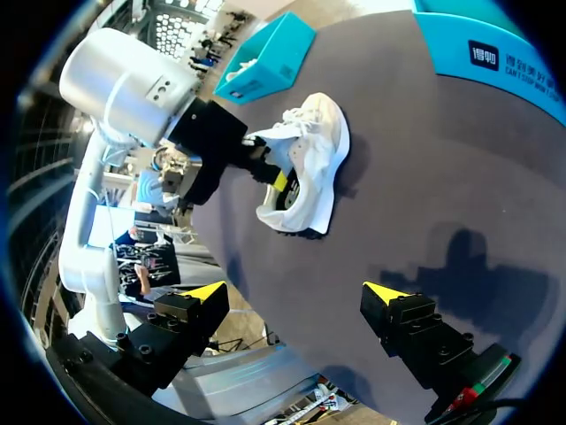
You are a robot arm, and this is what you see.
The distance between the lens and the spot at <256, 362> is 20.5 in.
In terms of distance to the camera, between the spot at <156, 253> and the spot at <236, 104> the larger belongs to the spot at <156, 253>.
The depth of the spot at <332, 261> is 12.6 in.
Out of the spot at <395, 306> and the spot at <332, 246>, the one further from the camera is the spot at <332, 246>.
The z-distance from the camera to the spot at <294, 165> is 10.5 in.
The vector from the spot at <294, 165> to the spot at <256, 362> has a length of 26.5 in.
